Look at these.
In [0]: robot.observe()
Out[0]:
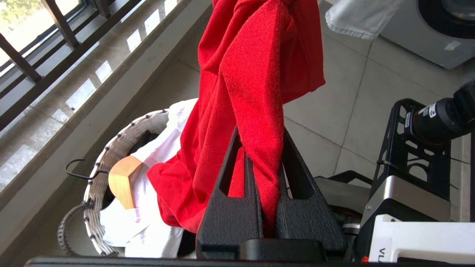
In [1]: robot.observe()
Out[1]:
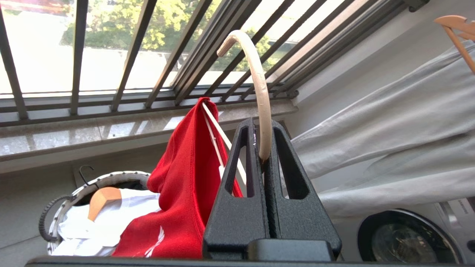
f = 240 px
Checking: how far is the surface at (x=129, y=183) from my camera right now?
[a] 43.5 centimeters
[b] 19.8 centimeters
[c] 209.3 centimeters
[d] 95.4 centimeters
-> [d] 95.4 centimeters
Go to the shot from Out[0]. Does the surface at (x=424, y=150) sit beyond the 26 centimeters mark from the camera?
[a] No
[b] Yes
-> [b] Yes
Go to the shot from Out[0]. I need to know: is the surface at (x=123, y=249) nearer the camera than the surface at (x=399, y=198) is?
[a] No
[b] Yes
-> [a] No
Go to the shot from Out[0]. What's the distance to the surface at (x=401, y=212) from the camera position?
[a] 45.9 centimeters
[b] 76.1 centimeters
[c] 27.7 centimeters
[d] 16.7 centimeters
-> [a] 45.9 centimeters
